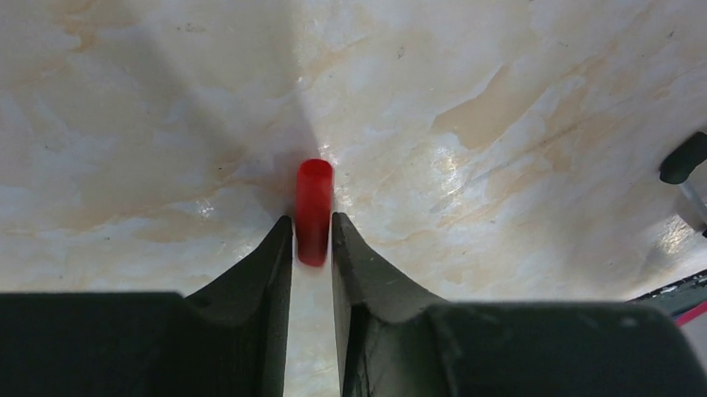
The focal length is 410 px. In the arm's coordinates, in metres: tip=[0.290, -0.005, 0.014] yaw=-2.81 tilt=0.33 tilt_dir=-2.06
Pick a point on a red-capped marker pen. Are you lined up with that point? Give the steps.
Red-capped marker pen: pixel (315, 174)
Spot straight below the gripper: (312, 223)
Error right in the image ~ 0.000 m
Error up in the image ~ 0.027 m
Image right, in the arm's axes = (cos(yaw), sin(yaw)) = (cos(-2.81), sin(-2.81)) = (-0.946, -0.326)
Image up, in the arm's axes = (-sin(yaw), cos(yaw)) = (0.326, -0.946)
Move = error right * image right + error up * image up = 0.000 * (-0.946, -0.326) + 0.027 * (0.326, -0.946) = (0.009, -0.026) m
Goal = tip + move = (0.290, -0.005) + (0.009, -0.026) = (0.299, -0.031) m
Length of the move = sqrt(0.009**2 + (-0.026)**2) = 0.028 m
Lined up (within 0.02 m)? 0.028 >= 0.02, so no
